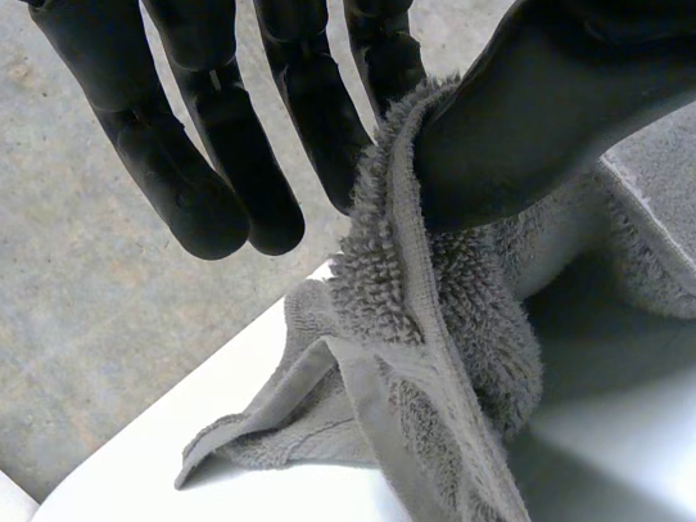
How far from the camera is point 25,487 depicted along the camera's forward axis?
61.7 cm

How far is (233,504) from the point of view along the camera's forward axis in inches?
12.12

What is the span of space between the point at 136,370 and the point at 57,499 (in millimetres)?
162

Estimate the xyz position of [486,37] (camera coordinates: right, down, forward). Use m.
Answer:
(0.212, -0.343, 0.767)

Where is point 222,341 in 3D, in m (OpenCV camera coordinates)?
(-0.168, 0.108, 0.680)

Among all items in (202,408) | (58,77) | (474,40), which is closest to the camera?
(202,408)

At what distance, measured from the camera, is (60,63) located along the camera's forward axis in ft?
1.98

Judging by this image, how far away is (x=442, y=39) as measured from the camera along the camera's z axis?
29.31 inches

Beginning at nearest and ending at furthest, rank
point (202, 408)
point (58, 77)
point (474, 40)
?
point (202, 408)
point (58, 77)
point (474, 40)

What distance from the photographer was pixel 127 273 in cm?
64.0

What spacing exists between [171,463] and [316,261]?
0.34m

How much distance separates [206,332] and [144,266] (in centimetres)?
11.6

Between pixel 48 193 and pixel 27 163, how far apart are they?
0.04 m

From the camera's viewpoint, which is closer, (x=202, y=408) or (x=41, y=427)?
(x=202, y=408)

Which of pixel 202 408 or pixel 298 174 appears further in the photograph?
pixel 298 174

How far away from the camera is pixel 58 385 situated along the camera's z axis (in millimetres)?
626

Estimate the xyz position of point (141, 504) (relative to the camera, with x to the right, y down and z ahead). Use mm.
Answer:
(-163, 192, 398)

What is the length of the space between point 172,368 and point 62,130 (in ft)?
1.06

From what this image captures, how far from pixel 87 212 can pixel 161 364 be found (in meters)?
0.21

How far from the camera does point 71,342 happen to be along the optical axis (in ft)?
2.06

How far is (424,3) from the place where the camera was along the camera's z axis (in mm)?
732

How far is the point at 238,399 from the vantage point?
18.30 inches
